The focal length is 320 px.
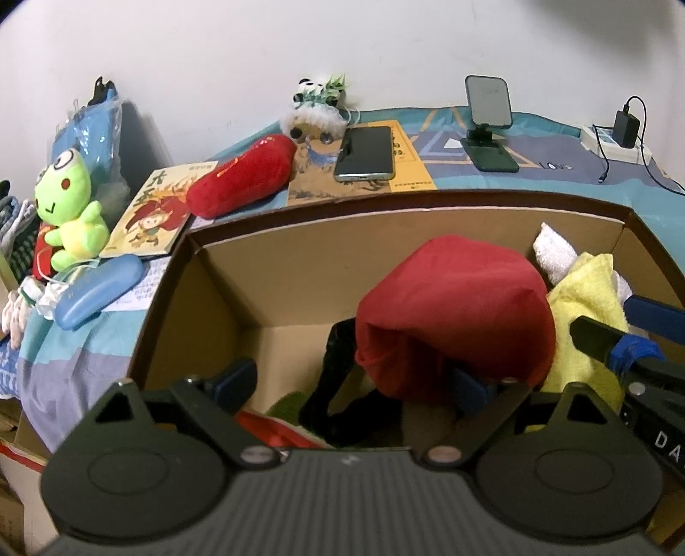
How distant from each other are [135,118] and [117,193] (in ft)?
0.57

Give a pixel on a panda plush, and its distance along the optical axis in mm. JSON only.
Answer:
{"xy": [317, 111], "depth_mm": 416}

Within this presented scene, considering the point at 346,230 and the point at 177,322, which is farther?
the point at 346,230

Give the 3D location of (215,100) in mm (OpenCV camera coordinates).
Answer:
(-233, -317, 450)

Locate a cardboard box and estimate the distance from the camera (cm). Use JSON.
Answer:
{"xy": [385, 201], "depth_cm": 18.1}

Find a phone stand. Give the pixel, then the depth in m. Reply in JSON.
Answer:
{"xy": [488, 124], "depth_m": 0.378}

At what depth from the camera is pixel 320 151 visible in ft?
1.42

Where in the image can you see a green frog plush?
(69,205)

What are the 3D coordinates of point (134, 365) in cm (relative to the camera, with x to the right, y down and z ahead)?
(-9.9, 3.8, 11.8)

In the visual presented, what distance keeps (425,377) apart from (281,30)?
1.673 feet

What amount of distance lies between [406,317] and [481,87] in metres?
0.40

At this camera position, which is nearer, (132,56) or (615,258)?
(615,258)

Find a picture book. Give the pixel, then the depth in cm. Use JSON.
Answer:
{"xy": [150, 214], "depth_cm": 38.4}

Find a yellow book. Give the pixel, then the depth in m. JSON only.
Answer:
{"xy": [408, 147], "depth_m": 0.423}

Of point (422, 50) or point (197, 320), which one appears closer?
point (197, 320)

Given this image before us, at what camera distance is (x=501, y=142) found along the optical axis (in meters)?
0.44

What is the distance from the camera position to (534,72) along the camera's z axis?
0.39m

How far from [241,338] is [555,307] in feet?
0.71

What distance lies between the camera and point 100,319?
0.29m

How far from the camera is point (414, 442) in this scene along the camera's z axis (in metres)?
0.16

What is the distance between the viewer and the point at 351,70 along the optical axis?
1.399ft

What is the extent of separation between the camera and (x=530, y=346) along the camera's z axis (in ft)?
0.41

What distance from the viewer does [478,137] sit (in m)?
0.43
